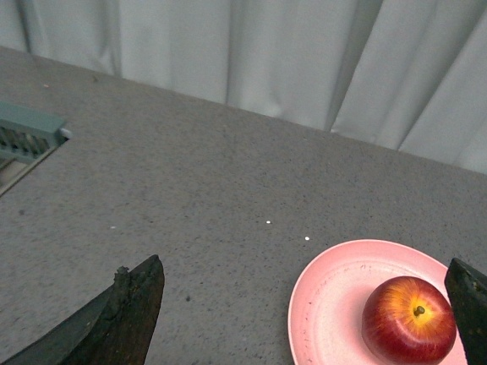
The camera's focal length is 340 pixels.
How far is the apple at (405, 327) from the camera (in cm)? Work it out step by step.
Real size ≈ 7.9 cm
Endpoints: (377, 356), (440, 293)
Size in the image = √((440 - 377)² + (356 - 293)²) = 89 px
Depth = focal length · real size / size in the image = 340 · 7.9 / 89 = 30.2 cm
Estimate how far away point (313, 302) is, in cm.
34.8
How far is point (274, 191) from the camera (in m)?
0.481
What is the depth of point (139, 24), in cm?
56.2
